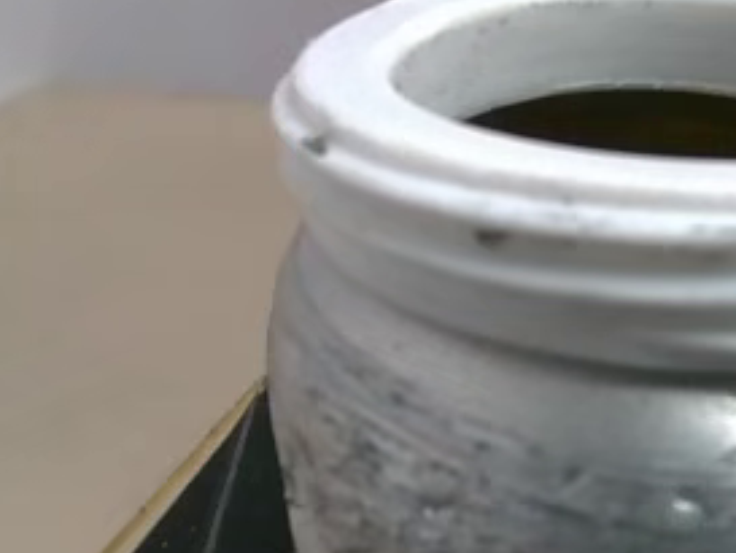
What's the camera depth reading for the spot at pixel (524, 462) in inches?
The camera is 2 inches from the spot at pixel (524, 462).
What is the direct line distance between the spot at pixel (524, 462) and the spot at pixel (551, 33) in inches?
Estimated: 1 inch.
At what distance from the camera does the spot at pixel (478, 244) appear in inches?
The spot at pixel (478, 244) sits about 2 inches away.
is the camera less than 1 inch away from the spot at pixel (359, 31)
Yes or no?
no
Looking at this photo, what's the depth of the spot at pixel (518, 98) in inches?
3 inches or so.
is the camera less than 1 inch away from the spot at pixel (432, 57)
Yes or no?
no
